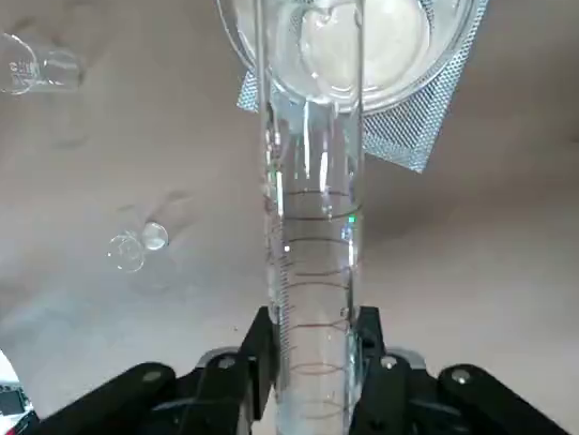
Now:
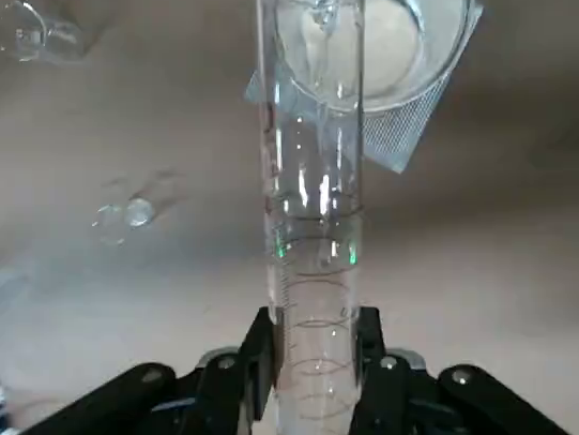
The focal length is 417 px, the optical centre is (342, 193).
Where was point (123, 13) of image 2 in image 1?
[114, 33]
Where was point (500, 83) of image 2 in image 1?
[523, 59]
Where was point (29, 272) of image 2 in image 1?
[50, 309]
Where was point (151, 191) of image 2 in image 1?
[164, 213]
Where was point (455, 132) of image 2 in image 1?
[478, 119]
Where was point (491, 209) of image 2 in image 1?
[527, 200]
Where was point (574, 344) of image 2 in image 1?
out of view
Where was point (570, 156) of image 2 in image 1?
out of view
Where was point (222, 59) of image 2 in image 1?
[219, 69]
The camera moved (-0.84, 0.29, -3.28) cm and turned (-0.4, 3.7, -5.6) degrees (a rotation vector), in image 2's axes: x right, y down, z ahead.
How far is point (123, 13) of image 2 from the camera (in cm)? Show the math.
In image 1: (114, 33)
Lens distortion: small
Corrected for the turn = (114, 33) rotated by (0.4, -3.7, 5.6) degrees = (95, 0)
Parallax in x = 95 - 123 = -28 px
Pixels from centre = 95 - 342 = -247 px
Depth = (focal length * move right - pixels from centre * move ahead) / parallax = (417 * (-0.84) - (-247) * (-3.28)) / (-28) = (-350.28 - 810.16) / (-28) = -1160.44 / (-28) = 41.4 cm
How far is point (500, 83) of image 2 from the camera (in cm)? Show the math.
In image 1: (523, 59)
Lens distortion: small
Corrected for the turn = (523, 59) rotated by (0.4, -3.7, 5.6) degrees = (504, 76)
Parallax in y = 76 - 83 = -7 px, too small to triangulate
Estimated depth ≈ 41.4 cm
